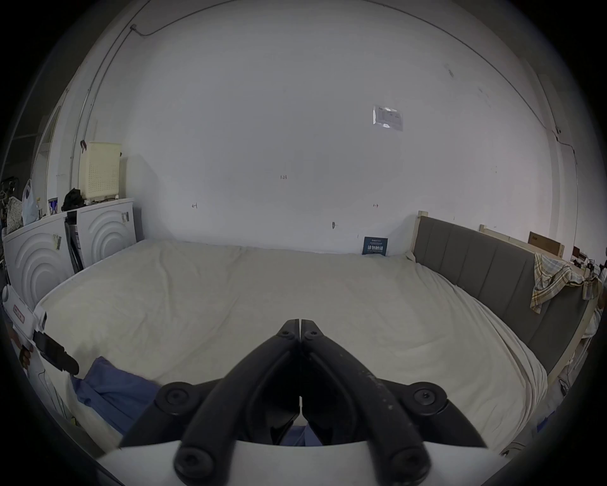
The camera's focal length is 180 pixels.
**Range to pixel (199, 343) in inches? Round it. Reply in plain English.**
From the lens, pixel (199, 343) is about 14 inches away.

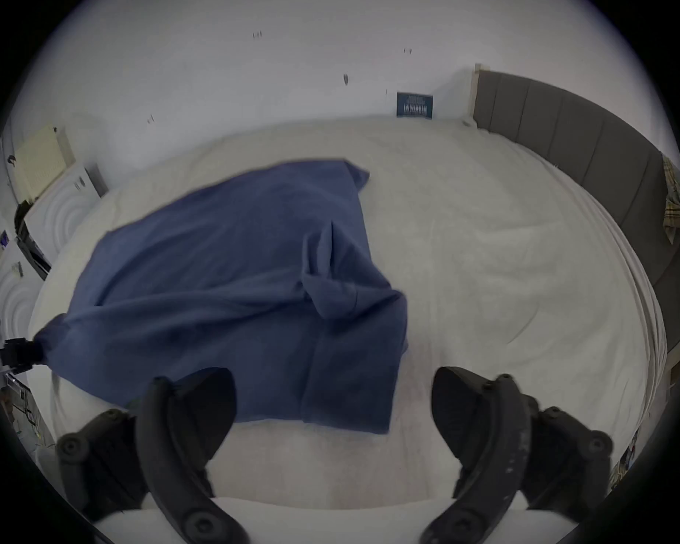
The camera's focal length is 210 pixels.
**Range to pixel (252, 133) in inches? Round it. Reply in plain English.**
From the lens, pixel (252, 133) is about 25 inches away.

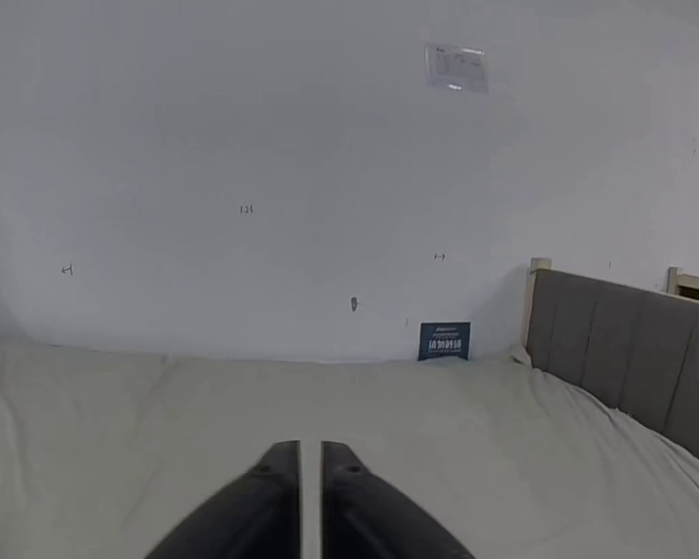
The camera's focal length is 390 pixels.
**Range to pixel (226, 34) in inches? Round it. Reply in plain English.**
From the lens, pixel (226, 34) is about 41 inches away.

